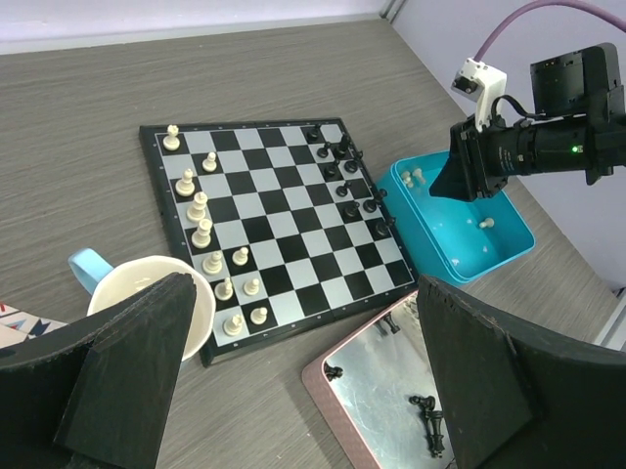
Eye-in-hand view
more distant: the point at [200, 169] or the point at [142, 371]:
the point at [200, 169]
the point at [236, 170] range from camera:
46.1 centimeters
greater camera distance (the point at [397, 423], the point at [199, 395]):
the point at [397, 423]
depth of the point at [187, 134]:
45.7 centimeters
